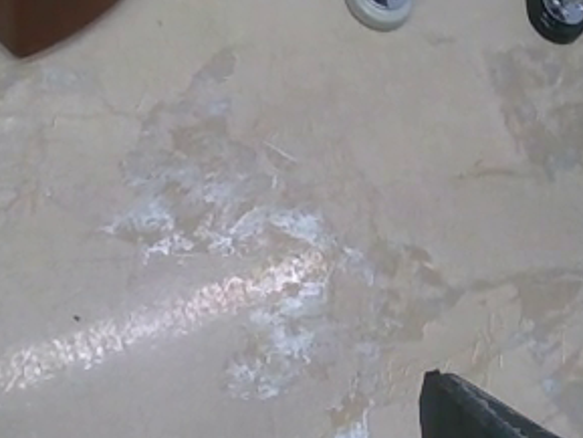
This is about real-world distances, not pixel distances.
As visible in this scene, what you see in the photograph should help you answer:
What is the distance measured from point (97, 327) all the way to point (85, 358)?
1.4cm

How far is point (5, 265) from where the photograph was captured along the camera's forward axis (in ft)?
1.059

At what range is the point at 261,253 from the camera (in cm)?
36.5

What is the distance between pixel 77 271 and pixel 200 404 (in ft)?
0.255

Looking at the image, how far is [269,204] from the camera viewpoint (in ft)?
1.229

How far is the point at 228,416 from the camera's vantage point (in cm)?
33.3

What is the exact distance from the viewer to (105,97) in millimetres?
364

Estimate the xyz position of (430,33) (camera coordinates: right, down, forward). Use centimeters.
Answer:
(7.6, -10.2, 44.4)

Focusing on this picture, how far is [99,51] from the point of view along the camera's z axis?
37.2cm

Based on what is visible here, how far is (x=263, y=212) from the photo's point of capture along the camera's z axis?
37.2 cm

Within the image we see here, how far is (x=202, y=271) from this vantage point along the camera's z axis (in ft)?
1.154

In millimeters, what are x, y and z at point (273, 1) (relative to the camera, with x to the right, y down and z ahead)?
(-10, -113, 416)

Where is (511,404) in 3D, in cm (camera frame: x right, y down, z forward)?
(10.5, 9.0, 38.3)

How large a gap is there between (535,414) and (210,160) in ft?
0.652

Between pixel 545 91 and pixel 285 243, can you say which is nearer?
pixel 285 243

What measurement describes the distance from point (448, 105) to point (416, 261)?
9.3 centimetres

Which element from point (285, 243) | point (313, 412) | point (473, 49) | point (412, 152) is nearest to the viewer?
point (313, 412)

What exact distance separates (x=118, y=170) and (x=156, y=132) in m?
0.028

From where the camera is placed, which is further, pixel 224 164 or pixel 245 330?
pixel 224 164

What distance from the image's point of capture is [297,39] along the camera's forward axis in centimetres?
41.3

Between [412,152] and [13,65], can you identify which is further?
[412,152]

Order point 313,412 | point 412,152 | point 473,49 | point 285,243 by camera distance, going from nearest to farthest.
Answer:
1. point 313,412
2. point 285,243
3. point 412,152
4. point 473,49

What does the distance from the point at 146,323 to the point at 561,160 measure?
250 millimetres
